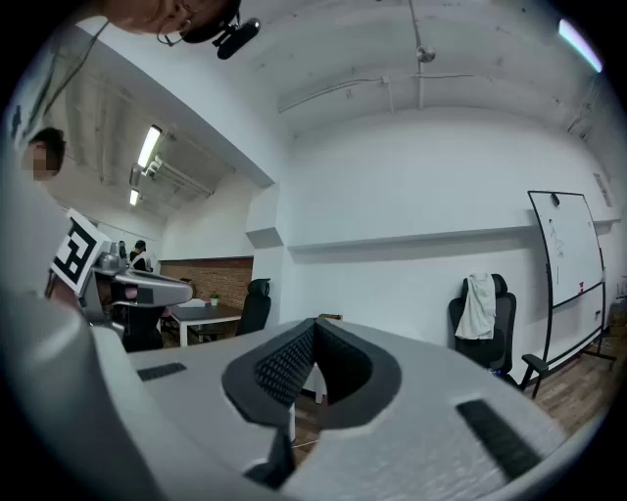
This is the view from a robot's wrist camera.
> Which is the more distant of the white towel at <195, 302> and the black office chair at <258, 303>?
the white towel
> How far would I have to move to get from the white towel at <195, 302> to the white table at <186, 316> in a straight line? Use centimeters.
53.2 cm
